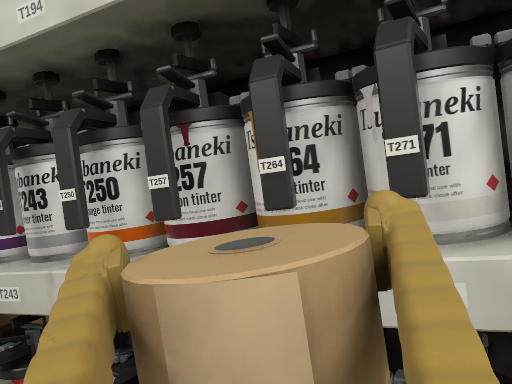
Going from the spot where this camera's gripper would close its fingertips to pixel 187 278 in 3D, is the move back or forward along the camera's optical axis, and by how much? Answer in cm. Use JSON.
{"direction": "back", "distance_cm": 8.3}

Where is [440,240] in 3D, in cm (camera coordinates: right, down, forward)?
(13.4, 3.5, 31.7)

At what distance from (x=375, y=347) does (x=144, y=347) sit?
0.088 metres

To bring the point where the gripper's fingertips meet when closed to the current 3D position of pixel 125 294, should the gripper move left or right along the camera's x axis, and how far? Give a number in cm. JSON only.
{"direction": "left", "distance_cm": 4.8}

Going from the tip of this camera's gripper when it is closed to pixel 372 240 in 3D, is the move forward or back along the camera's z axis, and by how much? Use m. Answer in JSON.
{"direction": "back", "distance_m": 0.040}

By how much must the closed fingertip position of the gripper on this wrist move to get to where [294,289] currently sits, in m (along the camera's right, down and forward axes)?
(0.016, 0.000, -0.093)

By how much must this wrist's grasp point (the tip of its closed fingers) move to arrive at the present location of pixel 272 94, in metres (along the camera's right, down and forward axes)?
(0.016, -0.104, 0.096)

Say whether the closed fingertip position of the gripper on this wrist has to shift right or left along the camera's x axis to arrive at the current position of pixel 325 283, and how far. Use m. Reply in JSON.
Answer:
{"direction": "right", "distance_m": 0.028}

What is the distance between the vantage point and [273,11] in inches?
16.38

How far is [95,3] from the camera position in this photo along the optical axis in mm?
384

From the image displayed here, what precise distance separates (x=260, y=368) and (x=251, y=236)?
0.089 m

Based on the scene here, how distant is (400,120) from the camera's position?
0.932 feet

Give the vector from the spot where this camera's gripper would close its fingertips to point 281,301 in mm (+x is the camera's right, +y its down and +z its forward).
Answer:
(12, 4, -93)

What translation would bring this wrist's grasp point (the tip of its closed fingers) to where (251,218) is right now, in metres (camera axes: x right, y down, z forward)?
(-0.001, -0.004, 0.200)

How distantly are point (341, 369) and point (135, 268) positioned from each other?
9.1 cm

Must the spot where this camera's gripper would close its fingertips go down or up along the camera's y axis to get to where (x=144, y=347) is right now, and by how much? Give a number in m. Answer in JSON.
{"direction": "down", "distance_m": 0.028}

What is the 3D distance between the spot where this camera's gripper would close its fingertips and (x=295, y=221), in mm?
143

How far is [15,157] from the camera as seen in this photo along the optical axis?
1.708 feet

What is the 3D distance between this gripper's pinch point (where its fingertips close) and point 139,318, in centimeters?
8.1

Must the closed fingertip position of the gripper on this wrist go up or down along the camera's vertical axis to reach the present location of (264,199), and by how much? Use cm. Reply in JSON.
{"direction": "up", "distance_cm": 2.5}
